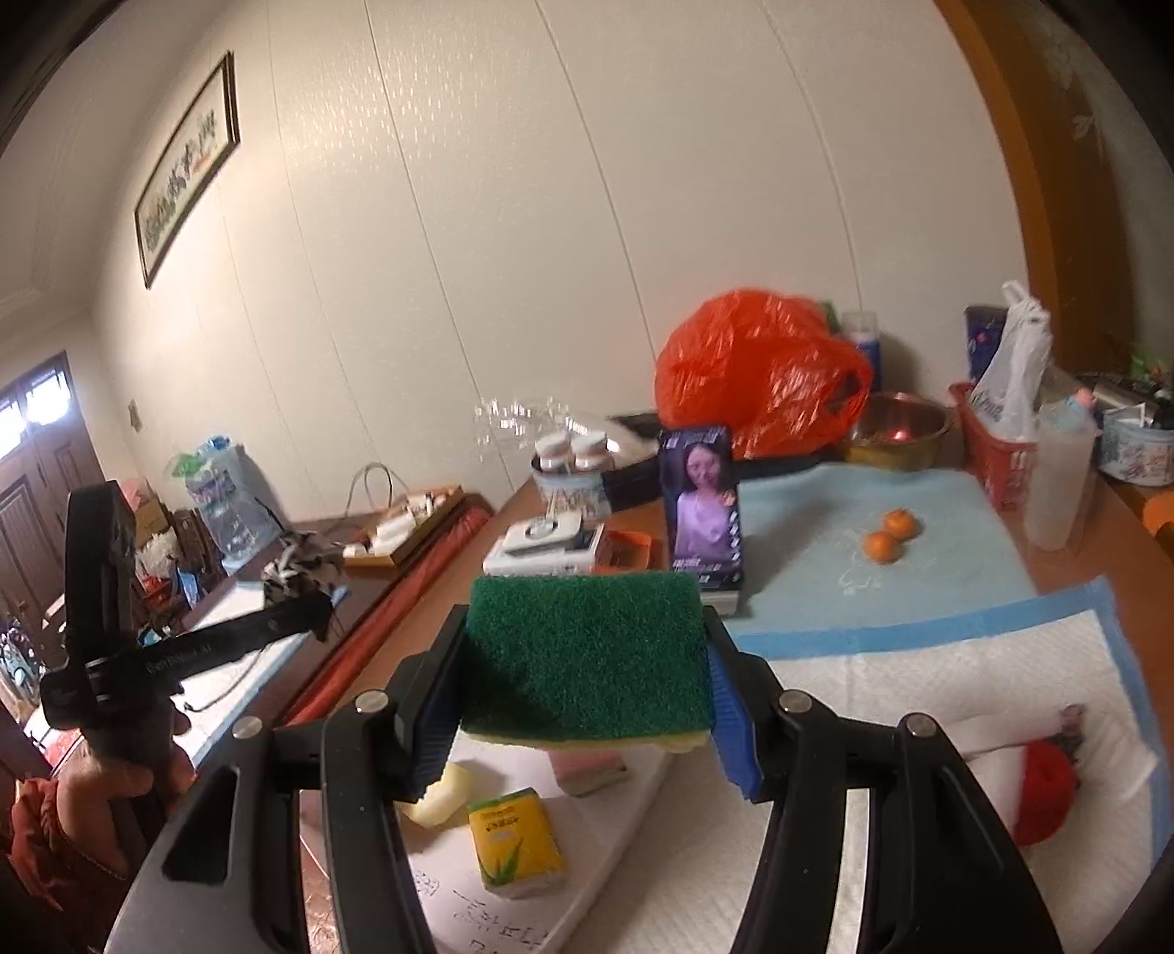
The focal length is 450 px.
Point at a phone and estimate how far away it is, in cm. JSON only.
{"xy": [698, 488], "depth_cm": 42.3}
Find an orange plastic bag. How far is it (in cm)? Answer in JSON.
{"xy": [760, 365], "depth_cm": 52.9}
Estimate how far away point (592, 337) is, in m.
0.809
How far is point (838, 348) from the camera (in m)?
0.465
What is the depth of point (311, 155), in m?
0.741
